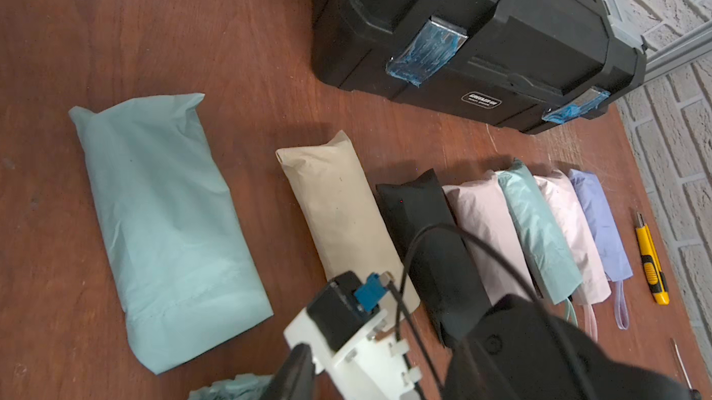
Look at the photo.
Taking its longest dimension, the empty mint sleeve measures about 171 millimeters.
